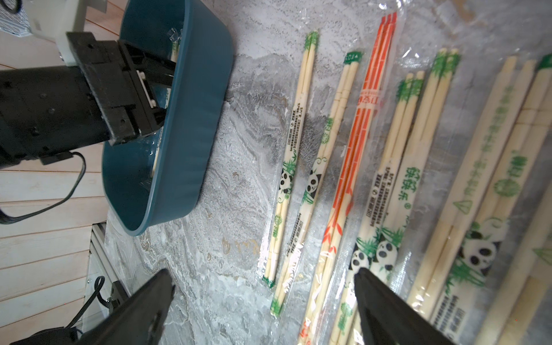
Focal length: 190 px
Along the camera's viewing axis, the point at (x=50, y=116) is 5.1 in out.
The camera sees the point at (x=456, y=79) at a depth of 4.2 in.
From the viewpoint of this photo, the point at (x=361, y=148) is 5.1 in away.
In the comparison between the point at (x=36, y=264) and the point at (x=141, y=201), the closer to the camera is the point at (x=141, y=201).
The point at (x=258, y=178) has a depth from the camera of 7.3 in.
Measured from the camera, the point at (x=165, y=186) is 7.3 in away.
